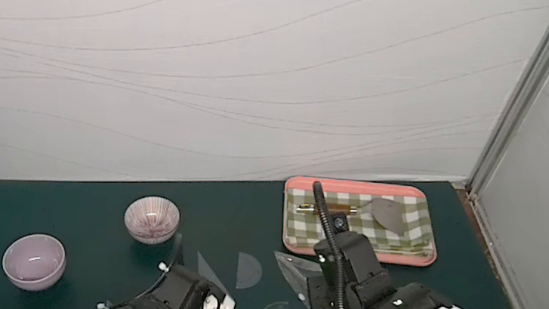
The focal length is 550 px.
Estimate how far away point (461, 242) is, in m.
1.152
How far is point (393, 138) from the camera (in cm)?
119.8
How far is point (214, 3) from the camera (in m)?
0.943
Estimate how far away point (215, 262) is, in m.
1.103
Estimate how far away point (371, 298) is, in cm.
65.1
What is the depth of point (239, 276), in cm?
108.3
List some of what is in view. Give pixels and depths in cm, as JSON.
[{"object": "purple striped bowl", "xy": [152, 220], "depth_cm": 115.5}, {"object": "plain lilac bowl", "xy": [32, 261], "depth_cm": 107.3}]
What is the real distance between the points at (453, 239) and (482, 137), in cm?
23.8
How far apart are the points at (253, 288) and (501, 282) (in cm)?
49.5
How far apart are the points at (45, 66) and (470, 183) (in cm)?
96.0
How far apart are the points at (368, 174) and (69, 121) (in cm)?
66.4
